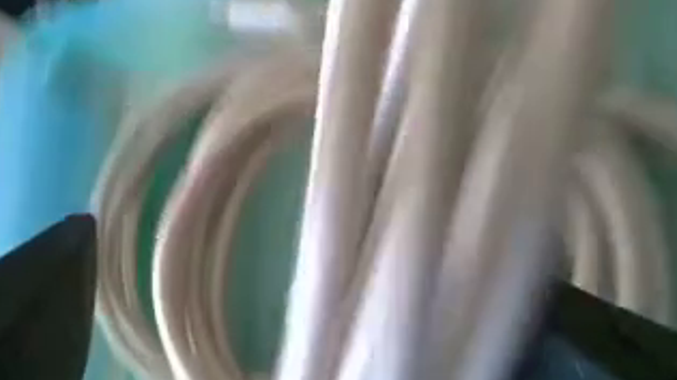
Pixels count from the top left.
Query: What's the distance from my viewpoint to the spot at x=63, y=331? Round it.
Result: 8 cm
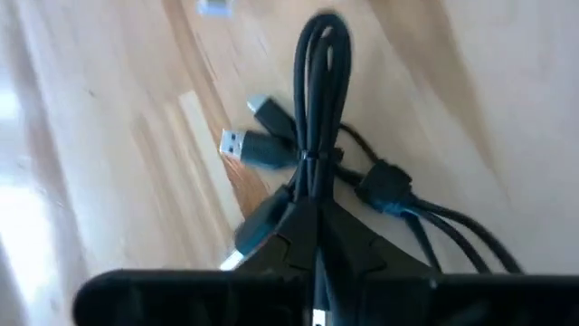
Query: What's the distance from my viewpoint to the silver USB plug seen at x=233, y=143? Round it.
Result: 14 cm
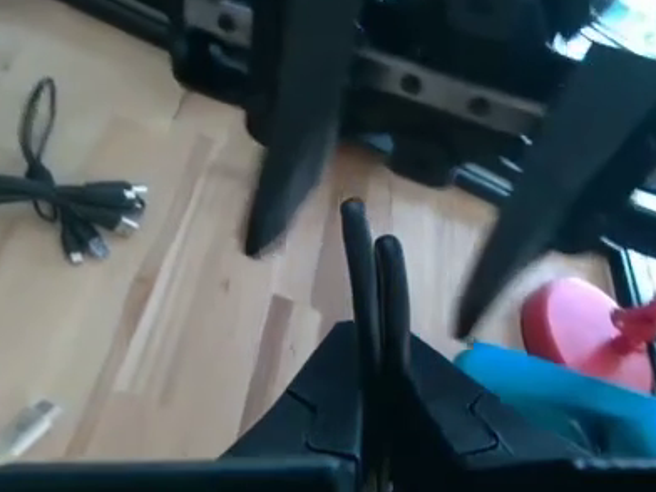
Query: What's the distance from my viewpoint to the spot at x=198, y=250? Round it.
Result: 43 cm
